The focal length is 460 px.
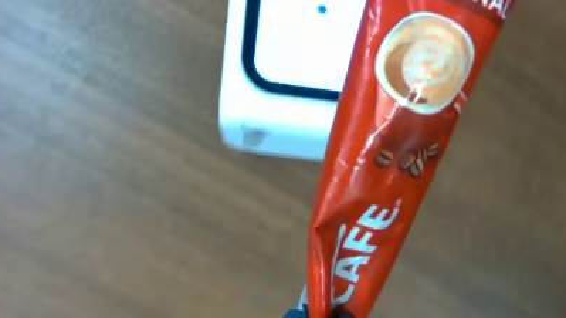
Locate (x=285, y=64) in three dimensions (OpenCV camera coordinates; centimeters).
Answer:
(0.2, -4.2, 20.6)

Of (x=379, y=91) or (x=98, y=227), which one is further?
(x=98, y=227)

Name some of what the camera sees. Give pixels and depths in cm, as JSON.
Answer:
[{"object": "red coffee sachet", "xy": [417, 94], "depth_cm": 7.8}, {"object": "white barcode scanner", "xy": [283, 30], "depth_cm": 20.4}]

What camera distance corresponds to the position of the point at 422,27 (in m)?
0.075

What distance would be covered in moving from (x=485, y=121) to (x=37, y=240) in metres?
0.270

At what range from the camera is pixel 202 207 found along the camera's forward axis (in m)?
0.268

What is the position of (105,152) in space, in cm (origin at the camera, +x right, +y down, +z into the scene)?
(-9.9, -0.4, 26.7)

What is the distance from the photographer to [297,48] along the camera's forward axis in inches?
8.07

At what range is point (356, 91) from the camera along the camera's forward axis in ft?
0.264

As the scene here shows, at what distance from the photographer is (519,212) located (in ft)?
0.901

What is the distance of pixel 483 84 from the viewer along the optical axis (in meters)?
0.278

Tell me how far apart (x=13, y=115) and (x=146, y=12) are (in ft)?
0.306

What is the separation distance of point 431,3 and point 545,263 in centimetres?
26.1

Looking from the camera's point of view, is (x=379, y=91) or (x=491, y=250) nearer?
(x=379, y=91)

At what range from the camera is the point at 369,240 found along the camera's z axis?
87 mm

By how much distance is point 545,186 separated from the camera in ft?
0.906

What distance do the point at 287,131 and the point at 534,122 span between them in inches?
6.57
